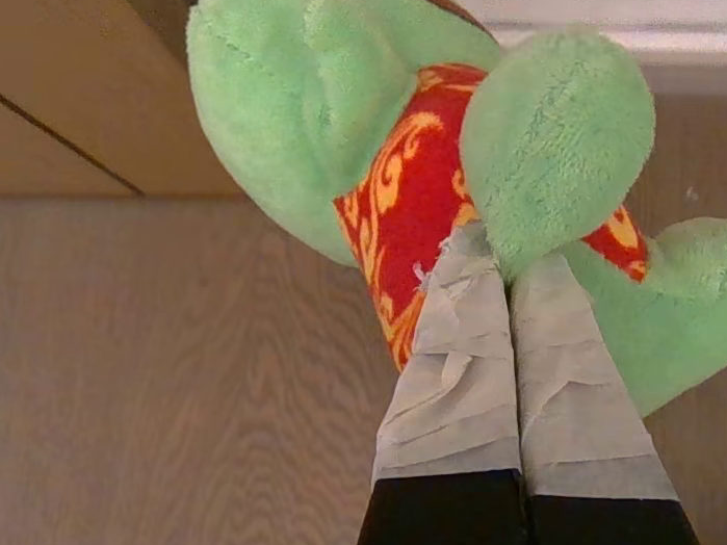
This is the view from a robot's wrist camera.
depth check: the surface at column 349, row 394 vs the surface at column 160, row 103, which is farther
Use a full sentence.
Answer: In terms of distance to the camera, between the surface at column 349, row 394 and the surface at column 160, row 103 the larger belongs to the surface at column 349, row 394.
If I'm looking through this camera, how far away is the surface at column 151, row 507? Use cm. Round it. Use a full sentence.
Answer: Relative to the camera, the surface at column 151, row 507 sits at a depth of 70 centimeters.
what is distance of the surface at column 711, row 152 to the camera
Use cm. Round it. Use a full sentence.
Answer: As far as I can tell, the surface at column 711, row 152 is 68 centimeters from the camera.
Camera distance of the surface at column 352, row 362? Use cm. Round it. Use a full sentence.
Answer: Looking through the camera, the surface at column 352, row 362 is about 70 centimeters away.
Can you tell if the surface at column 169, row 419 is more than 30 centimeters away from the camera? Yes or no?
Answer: Yes.
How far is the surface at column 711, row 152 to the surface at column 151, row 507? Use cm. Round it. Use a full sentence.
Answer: The distance from the surface at column 711, row 152 to the surface at column 151, row 507 is 69 centimeters.
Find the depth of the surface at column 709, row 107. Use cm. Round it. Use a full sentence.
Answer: As far as I can tell, the surface at column 709, row 107 is 69 centimeters from the camera.
